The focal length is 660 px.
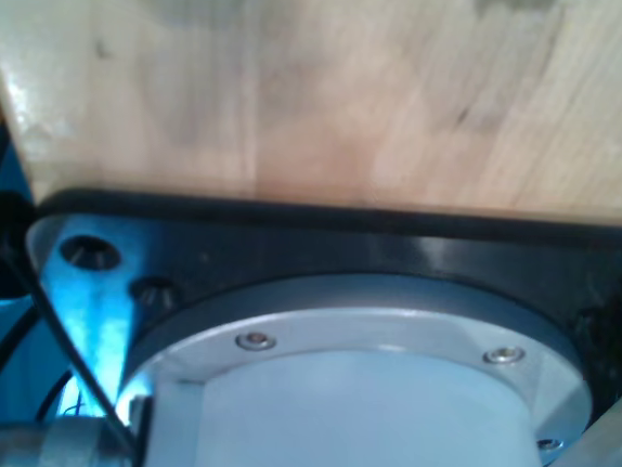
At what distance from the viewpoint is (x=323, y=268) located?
0.134 m

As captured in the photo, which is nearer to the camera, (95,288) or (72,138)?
(72,138)

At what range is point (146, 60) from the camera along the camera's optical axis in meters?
0.101

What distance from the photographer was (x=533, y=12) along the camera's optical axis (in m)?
0.095

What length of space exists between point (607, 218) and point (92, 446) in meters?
0.117

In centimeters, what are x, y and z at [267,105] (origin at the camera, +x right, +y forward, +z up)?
(-0.7, 10.8, 2.1)

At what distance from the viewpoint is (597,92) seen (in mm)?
106

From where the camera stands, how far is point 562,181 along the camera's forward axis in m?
0.123

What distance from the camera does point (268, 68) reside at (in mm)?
102

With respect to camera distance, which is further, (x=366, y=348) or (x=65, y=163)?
(x=366, y=348)

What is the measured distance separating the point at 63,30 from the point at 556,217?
95 millimetres

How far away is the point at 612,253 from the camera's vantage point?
13.3 centimetres

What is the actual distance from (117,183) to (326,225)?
0.132 ft

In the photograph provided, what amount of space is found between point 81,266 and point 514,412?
10.0cm

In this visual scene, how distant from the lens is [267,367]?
0.460 feet

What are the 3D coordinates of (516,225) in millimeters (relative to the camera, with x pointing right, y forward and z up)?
(41, 132, 2)

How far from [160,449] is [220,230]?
0.051m

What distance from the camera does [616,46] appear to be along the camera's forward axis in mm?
100

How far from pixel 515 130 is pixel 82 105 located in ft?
0.237

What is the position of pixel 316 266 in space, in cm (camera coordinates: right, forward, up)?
(0.1, 13.4, -0.7)

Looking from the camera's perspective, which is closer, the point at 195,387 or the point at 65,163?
the point at 65,163
